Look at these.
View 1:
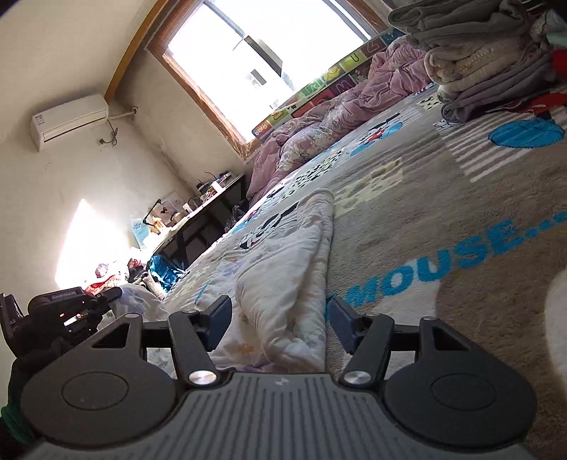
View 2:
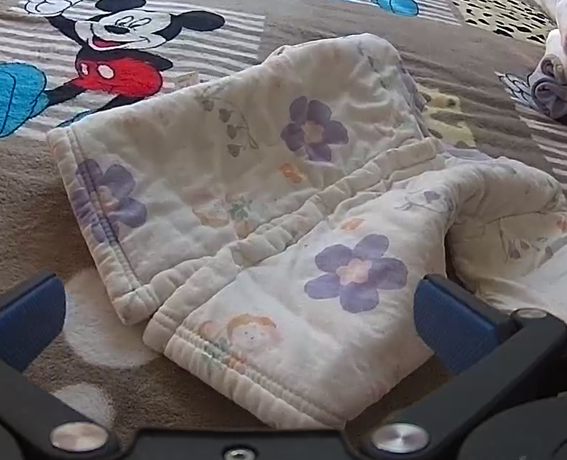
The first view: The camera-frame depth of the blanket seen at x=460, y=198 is 0.20 metres.
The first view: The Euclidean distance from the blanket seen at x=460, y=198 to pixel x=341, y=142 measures 1.06 metres.
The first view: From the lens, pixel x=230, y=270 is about 0.49 metres away.
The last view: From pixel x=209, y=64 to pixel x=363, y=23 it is 0.27 metres.
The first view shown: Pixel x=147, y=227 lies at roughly 1.95 metres from the camera.
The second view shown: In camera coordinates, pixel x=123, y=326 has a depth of 0.28 metres.
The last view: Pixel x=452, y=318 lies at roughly 0.12 metres from the camera.
